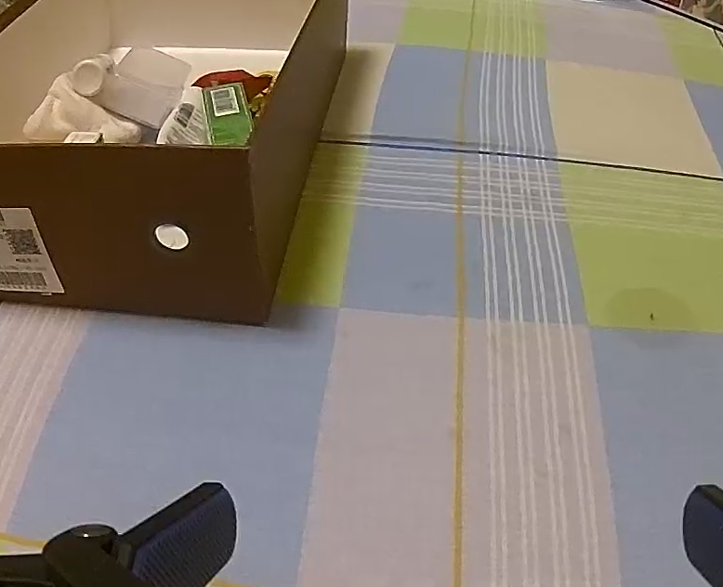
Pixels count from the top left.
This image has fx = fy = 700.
Looking at point 331,273 and point 116,154, what sits nearer the lens is point 116,154.
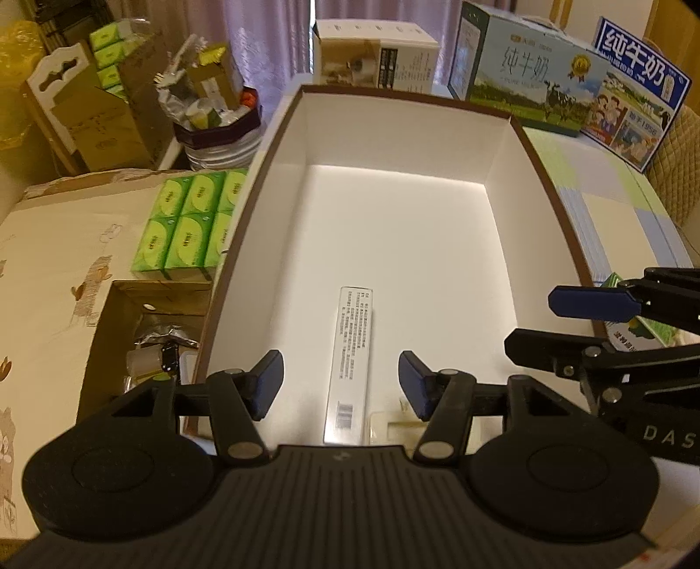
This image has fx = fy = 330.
Looking at point 122,303 and point 475,163, what sits nearer the lens is point 475,163.
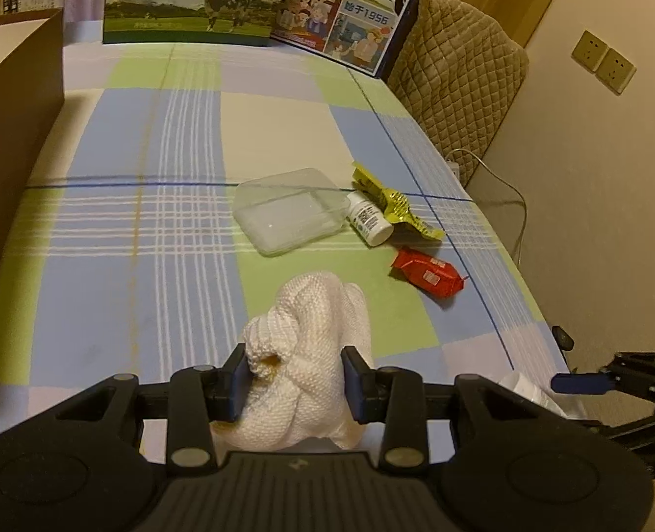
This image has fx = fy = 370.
Looking at point 461,23 and point 76,35, what sits nearer the lens is point 76,35.
